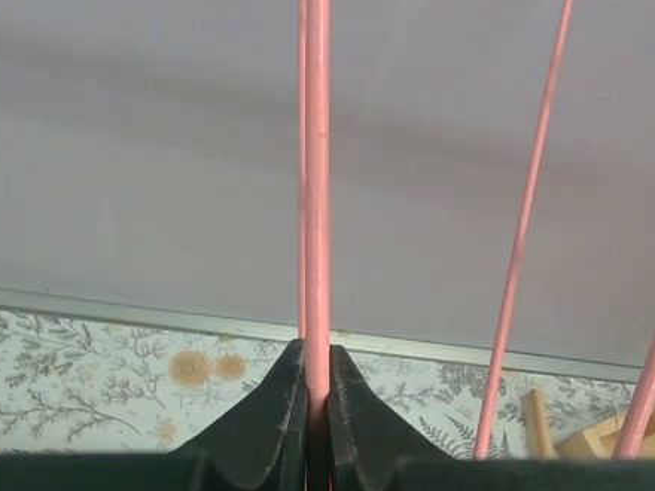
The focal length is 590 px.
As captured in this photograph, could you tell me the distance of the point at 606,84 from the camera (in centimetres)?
41.2

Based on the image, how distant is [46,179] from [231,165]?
15.2cm

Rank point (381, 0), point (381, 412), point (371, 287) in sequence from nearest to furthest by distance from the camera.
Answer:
point (381, 412) < point (381, 0) < point (371, 287)

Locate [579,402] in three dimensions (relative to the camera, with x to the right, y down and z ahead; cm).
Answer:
(29.2, 18.1, 66.2)

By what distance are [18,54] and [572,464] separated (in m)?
0.436

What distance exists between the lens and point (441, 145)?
1.487 ft

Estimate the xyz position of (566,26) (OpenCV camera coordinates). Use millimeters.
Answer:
(149, -136, 373)

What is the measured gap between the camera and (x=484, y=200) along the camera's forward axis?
1.642 ft

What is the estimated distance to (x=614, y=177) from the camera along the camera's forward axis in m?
0.482

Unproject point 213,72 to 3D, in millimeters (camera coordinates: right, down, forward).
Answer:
(-77, -116, 400)

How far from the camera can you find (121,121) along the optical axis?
430 mm

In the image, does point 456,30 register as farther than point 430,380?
No

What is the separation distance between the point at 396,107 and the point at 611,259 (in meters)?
0.291

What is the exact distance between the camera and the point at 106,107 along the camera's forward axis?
42.1cm

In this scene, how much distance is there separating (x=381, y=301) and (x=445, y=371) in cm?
11.3

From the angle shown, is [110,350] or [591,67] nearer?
[591,67]

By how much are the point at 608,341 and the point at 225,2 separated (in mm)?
582

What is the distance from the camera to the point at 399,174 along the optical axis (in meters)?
0.477

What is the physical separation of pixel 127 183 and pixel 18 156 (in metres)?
0.083

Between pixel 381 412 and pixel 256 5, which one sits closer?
pixel 381 412

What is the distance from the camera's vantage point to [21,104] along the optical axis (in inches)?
16.44

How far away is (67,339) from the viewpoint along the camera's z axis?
1.847ft

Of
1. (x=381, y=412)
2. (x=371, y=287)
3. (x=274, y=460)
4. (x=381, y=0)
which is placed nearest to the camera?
(x=274, y=460)
